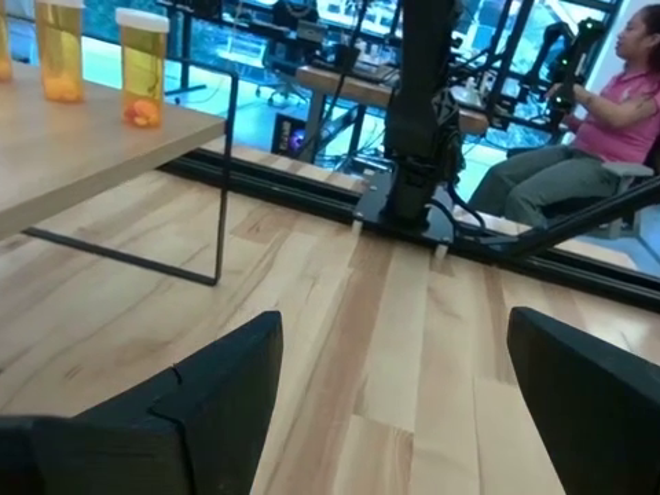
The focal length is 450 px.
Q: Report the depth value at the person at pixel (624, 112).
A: 160.6 centimeters
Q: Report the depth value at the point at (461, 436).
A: 29.9 centimeters
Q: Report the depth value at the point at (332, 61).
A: 198.9 centimeters
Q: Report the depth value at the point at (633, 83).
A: 165.5 centimeters
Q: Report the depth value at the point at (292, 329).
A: 36.5 centimeters
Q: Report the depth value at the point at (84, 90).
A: 31.3 centimeters
